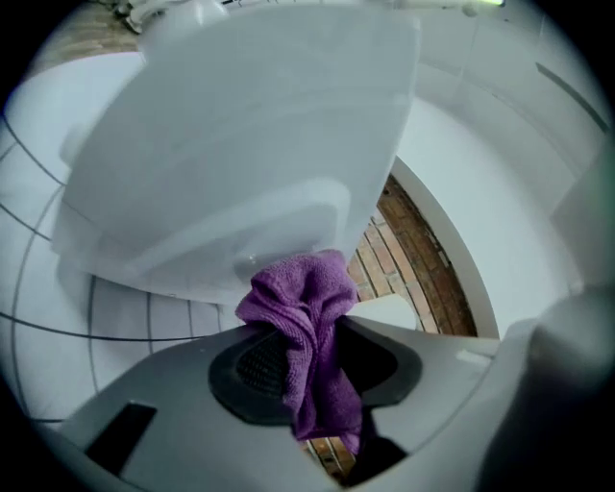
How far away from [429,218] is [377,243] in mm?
235

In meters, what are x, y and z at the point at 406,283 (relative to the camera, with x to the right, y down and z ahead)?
(0.332, 0.135, 0.440)

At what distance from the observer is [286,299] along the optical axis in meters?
0.08

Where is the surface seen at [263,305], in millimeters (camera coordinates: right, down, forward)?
(-27, 35, 78)

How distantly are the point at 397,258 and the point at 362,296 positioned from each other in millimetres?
192

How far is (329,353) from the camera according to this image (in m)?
0.08

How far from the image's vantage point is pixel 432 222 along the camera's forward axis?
17.75 inches

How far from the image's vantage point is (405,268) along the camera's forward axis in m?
0.46

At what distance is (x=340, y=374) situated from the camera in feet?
0.25

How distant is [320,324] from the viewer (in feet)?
0.27

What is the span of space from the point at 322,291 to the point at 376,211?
568 mm

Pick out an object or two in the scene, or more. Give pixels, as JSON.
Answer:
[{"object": "microwave", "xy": [241, 145]}]

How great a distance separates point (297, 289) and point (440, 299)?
59.3cm

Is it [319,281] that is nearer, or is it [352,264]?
[319,281]

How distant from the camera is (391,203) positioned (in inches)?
22.67

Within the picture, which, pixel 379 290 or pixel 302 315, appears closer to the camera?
pixel 302 315

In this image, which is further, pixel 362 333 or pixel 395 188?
pixel 395 188

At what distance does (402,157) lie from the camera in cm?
50.2
